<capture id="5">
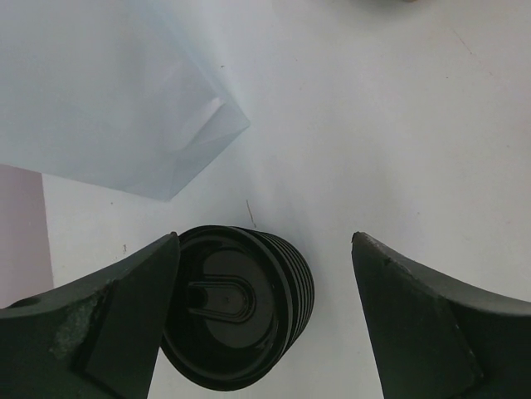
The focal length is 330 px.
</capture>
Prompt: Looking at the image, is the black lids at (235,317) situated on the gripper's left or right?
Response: Left.

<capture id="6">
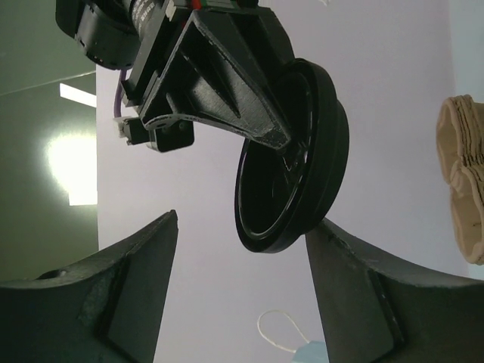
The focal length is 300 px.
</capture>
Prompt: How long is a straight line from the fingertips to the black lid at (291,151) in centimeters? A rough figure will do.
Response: 4cm.

